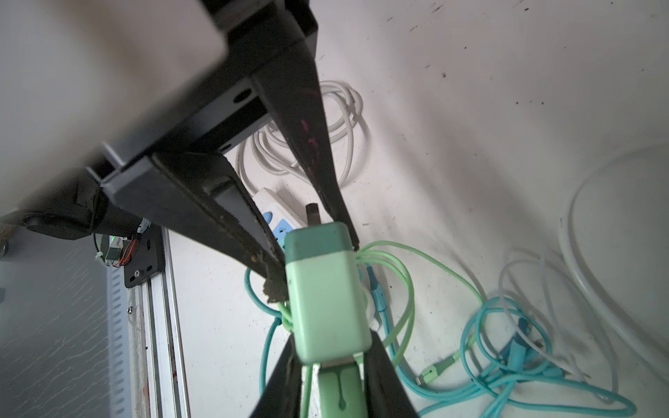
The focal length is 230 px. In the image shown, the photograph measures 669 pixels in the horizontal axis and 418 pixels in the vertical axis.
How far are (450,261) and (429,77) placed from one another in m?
0.205

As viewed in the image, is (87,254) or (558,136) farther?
(87,254)

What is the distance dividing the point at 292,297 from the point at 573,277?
0.249 m

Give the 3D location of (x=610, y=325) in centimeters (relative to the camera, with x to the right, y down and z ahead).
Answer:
(21.9, 8.9, 18.5)

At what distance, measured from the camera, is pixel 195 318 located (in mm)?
315

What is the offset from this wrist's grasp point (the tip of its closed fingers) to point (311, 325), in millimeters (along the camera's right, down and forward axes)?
(-6, -13, -16)

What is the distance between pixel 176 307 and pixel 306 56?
15.03 inches

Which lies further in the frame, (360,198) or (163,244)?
(163,244)

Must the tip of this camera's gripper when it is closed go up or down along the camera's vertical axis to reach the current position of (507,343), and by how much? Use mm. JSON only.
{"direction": "down", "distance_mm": 62}

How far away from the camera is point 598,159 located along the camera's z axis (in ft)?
0.697

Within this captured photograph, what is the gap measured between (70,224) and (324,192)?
0.379 metres

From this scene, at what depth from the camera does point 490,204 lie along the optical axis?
232 millimetres

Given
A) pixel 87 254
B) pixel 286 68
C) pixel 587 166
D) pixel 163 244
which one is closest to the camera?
pixel 286 68

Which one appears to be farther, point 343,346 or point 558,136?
point 558,136

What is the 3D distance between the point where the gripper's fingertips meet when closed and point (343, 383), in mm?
20

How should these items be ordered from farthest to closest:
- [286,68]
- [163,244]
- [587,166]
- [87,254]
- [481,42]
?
[87,254] → [163,244] → [481,42] → [587,166] → [286,68]

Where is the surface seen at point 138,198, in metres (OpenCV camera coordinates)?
(-0.063, -0.002, 0.076)

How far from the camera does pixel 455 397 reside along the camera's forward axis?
202 mm

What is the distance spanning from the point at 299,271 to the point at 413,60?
311 millimetres

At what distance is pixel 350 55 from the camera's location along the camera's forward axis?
33.5 cm

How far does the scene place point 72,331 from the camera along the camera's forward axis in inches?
15.06

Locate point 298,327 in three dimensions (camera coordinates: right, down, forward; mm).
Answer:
(-12, 39, 79)

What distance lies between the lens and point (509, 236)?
221mm

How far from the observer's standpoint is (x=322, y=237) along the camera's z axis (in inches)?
3.60

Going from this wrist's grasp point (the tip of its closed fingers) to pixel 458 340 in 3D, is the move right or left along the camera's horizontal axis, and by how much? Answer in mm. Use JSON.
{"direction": "right", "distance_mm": 116}

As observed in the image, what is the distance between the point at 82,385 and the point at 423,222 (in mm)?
534

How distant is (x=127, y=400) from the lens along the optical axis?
31.7 cm
